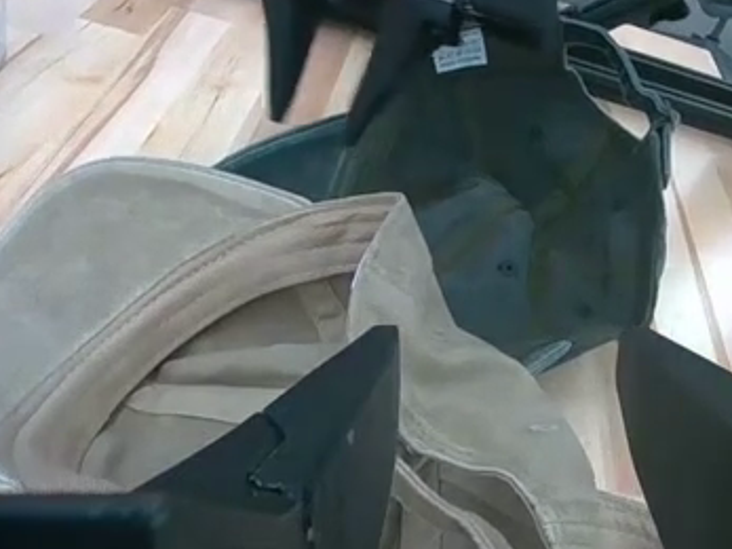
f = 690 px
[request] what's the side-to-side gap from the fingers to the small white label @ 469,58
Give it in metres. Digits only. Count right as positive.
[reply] -0.001
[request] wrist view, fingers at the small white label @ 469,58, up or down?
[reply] up
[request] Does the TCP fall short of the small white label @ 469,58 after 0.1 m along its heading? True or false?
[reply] True.
